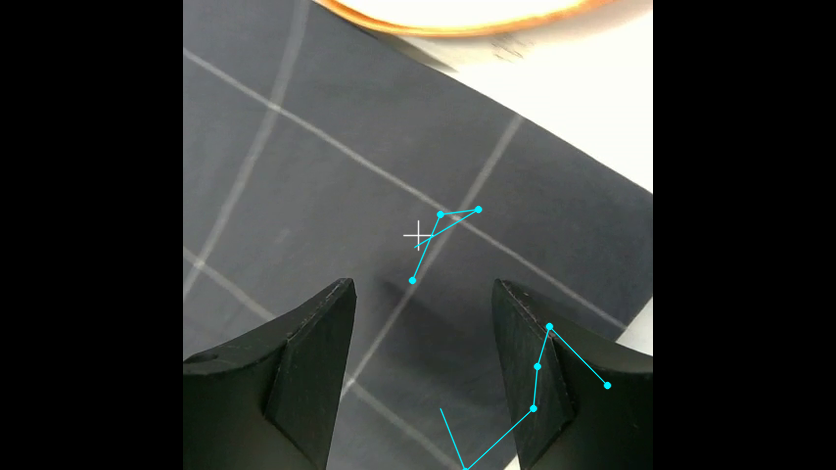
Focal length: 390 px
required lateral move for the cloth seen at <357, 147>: Left.
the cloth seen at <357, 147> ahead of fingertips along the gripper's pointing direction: 5cm.
